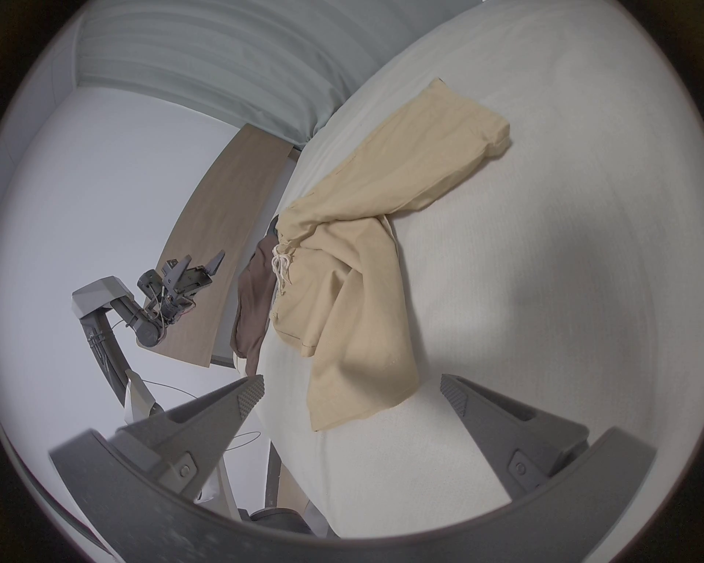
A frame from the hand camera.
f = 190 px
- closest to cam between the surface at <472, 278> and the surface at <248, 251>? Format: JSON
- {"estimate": "surface at <472, 278>"}
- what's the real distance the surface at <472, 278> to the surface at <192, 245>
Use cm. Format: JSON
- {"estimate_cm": 110.7}
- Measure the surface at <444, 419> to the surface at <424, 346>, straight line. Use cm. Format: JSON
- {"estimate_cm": 5.3}
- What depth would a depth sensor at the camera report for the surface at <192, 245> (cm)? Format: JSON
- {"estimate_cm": 76.8}
